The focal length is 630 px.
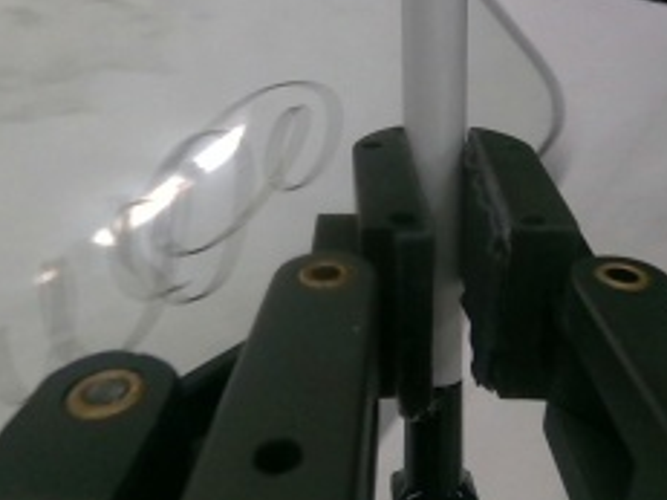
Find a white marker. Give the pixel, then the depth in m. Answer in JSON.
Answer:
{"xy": [434, 70], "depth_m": 0.106}

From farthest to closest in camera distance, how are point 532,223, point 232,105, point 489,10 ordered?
1. point 489,10
2. point 232,105
3. point 532,223

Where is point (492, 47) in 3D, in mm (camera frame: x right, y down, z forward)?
(78, -99, 298)

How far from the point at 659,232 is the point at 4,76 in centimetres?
27.6

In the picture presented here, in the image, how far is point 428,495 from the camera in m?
0.105

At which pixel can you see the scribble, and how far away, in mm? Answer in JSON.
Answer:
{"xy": [218, 186], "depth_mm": 217}

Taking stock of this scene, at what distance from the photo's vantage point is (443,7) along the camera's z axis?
0.103m

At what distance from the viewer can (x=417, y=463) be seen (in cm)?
10.6

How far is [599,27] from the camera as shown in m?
0.426

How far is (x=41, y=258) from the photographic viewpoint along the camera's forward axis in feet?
0.618

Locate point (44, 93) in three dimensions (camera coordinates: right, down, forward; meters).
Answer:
(-0.088, -0.048, 0.201)

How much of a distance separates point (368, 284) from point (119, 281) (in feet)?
0.443

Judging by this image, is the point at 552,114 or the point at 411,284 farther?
the point at 552,114

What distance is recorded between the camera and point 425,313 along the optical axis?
0.088 metres

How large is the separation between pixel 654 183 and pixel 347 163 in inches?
6.93

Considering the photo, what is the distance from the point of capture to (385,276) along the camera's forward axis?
88mm

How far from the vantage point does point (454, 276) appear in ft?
0.369

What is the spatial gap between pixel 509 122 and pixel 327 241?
216mm

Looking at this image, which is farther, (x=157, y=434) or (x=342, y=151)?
(x=342, y=151)
